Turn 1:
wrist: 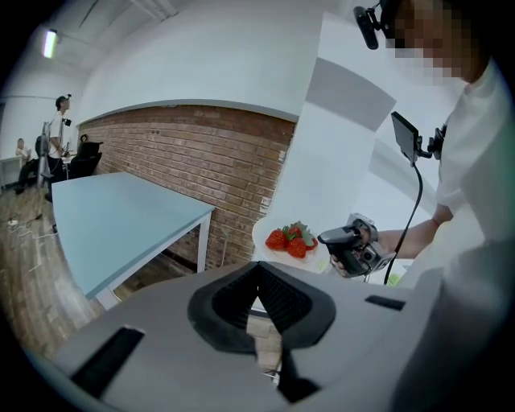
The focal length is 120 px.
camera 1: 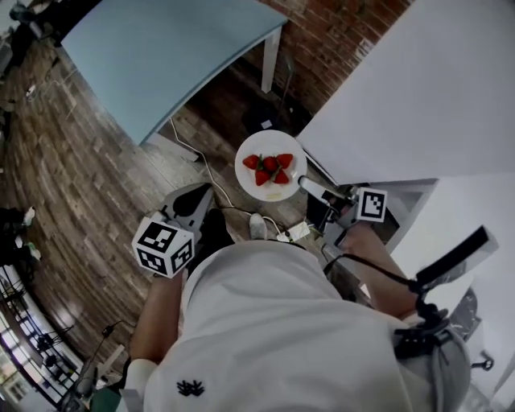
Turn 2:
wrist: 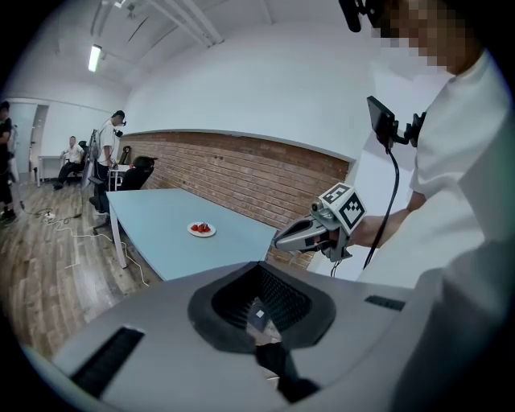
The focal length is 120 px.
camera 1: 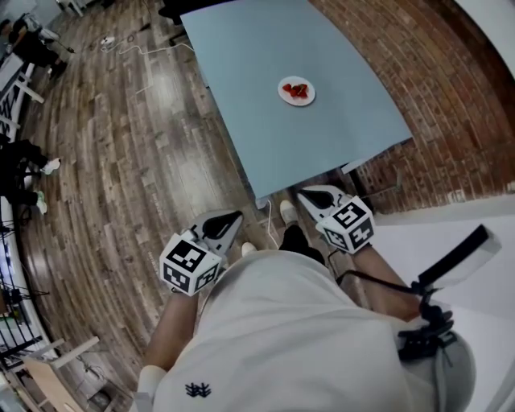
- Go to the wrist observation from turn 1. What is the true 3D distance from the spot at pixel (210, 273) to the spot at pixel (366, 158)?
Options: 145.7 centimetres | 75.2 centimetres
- 75.2 centimetres
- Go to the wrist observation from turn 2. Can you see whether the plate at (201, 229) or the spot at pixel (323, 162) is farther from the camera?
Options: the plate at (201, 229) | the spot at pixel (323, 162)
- the spot at pixel (323, 162)
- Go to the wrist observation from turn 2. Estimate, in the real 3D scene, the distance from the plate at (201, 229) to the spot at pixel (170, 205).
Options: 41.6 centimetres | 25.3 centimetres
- 41.6 centimetres
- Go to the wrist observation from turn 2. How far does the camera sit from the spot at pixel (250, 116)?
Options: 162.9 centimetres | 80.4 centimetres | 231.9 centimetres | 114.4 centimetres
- 80.4 centimetres
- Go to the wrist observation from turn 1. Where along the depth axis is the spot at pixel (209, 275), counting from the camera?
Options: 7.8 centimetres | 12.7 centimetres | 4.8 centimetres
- 7.8 centimetres
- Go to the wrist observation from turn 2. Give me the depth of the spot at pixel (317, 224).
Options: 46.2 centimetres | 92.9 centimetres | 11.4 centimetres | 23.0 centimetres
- 23.0 centimetres
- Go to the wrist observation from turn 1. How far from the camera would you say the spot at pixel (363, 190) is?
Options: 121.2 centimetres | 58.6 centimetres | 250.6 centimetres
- 58.6 centimetres
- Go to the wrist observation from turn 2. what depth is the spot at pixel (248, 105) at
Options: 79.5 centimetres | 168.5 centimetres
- 79.5 centimetres
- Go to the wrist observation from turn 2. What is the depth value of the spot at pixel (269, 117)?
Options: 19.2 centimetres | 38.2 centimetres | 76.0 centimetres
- 76.0 centimetres
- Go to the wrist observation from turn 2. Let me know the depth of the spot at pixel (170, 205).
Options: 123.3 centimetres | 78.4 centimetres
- 78.4 centimetres
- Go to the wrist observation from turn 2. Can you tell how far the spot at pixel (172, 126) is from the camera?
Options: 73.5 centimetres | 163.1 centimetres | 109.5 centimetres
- 109.5 centimetres
